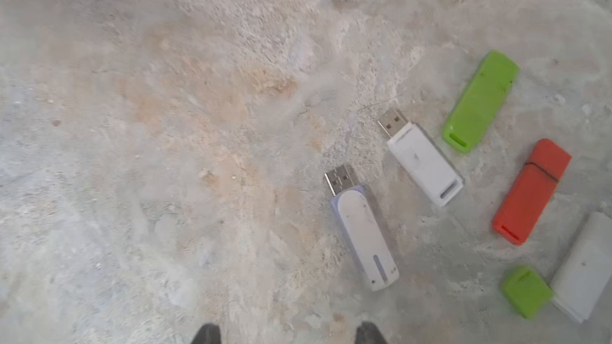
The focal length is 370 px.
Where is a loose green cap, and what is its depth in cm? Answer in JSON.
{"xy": [526, 291], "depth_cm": 19.0}
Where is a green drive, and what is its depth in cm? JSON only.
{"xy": [480, 99], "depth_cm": 20.8}
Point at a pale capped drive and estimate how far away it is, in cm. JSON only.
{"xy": [589, 264], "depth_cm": 19.9}
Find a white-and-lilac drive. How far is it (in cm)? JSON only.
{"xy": [363, 235], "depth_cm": 18.7}
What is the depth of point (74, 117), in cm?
20.6
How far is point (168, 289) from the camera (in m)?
0.189
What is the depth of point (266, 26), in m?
0.222
